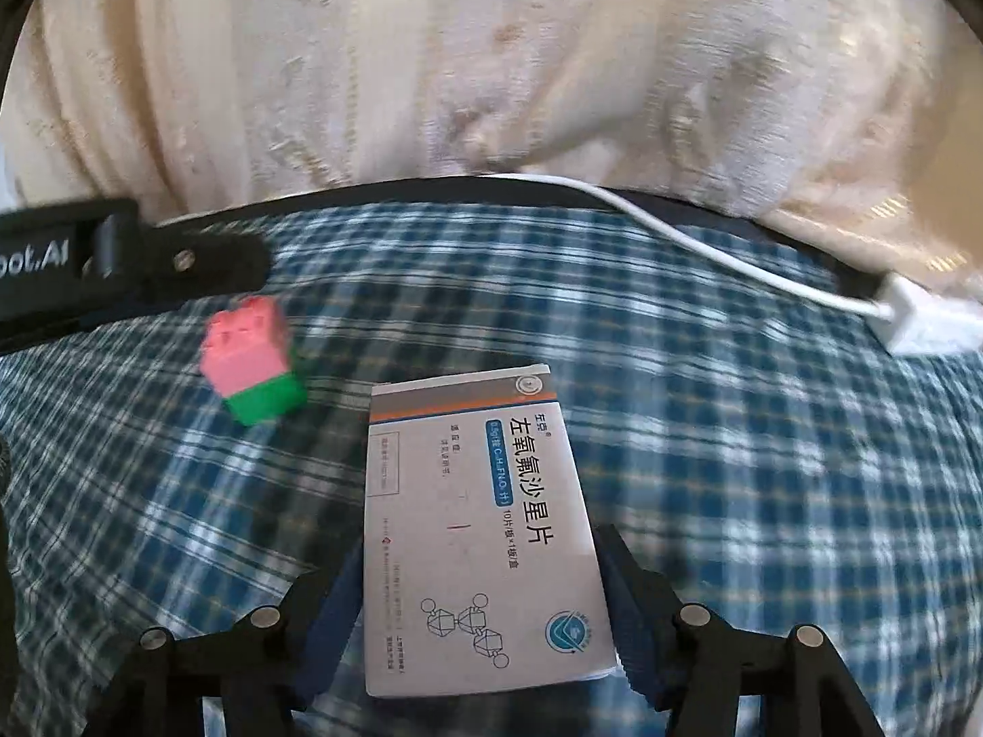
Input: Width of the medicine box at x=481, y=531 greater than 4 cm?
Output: Yes
